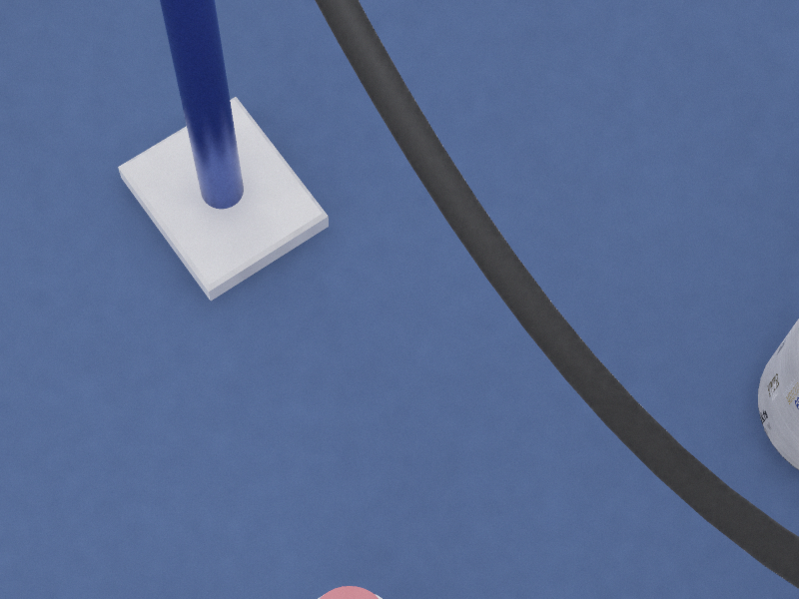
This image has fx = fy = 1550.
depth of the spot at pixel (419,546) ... 26.6 inches
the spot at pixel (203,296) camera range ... 28.2 inches
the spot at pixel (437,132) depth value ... 29.6 inches
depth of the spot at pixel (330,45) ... 30.3 inches
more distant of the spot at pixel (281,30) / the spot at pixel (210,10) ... The spot at pixel (281,30)
